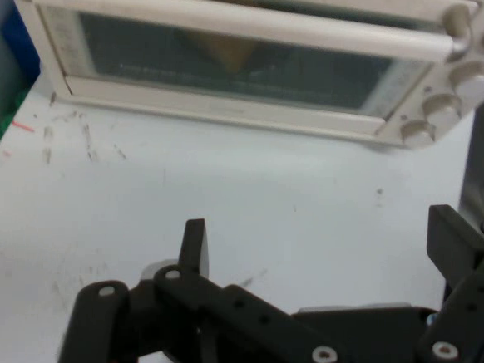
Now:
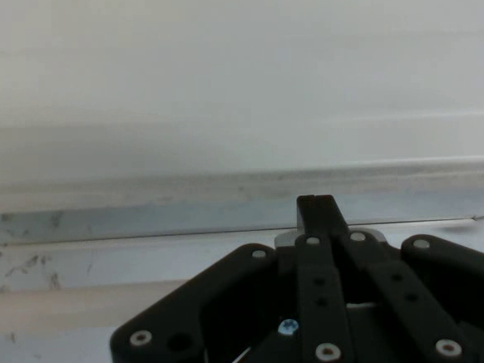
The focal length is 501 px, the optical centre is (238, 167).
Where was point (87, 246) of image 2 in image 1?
[114, 112]
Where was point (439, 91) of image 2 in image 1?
out of view
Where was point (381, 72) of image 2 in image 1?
out of view
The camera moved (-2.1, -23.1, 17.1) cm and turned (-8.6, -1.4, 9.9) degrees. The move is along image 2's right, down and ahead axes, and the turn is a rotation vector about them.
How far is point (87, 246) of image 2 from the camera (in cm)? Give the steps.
In image 1: (114, 112)
Lens distortion: small
Without the rotation = (114, 112) rotated by (8.6, 1.4, -9.9) degrees = (110, 57)
Shift in y = 57 - 246 = -189 px
Pixels from centre = 57 - 167 = -110 px
Depth = (focal length * move down - pixels from centre * move ahead) / shift = (501 * (-23.1) - (-110) * 17.1) / (-189) = (-11573.1 - (-1881)) / (-189) = -9692.1 / (-189) = 51.3 cm
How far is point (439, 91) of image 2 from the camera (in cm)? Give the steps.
In image 1: out of view, so can't triangulate
Depth: about 20.7 cm
